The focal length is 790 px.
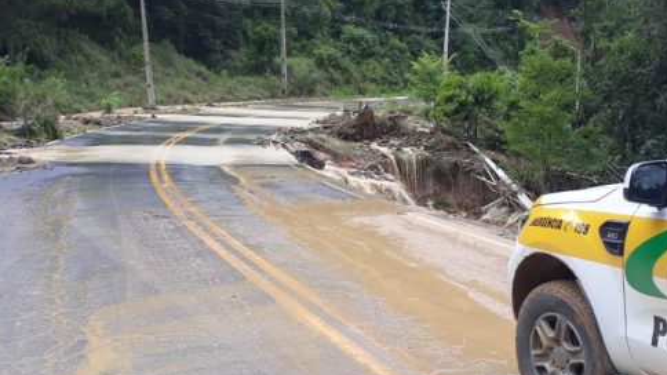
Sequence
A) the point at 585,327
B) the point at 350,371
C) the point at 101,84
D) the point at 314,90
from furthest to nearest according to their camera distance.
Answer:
the point at 314,90 > the point at 101,84 > the point at 350,371 > the point at 585,327

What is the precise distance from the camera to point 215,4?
7032 centimetres

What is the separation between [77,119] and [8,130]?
9504mm

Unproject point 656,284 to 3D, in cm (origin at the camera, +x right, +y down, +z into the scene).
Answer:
(148, 44, 374)

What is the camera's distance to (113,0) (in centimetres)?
5656

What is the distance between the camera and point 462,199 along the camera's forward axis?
24.7m

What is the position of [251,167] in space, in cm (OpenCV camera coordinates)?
(-198, -49, 1899)

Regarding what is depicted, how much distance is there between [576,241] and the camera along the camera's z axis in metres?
4.25

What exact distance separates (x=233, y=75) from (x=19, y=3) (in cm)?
2524

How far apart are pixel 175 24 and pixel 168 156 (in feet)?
165

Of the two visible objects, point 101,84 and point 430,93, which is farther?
point 101,84

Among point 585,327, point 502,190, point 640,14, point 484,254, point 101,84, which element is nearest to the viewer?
point 585,327

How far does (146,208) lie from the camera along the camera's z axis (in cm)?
1187

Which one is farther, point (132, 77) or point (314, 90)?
point (314, 90)

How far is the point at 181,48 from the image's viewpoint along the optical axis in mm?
69384

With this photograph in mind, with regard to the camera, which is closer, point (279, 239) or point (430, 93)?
point (279, 239)

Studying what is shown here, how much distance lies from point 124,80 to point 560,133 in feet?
121

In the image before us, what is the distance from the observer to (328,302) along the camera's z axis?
6904 millimetres

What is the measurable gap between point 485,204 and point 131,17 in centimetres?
4432

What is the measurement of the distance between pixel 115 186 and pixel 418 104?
29.5 meters

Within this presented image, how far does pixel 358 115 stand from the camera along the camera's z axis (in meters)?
30.6

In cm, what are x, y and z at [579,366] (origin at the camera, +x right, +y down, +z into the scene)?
(131, 95, 432)

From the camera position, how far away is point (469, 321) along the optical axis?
647cm
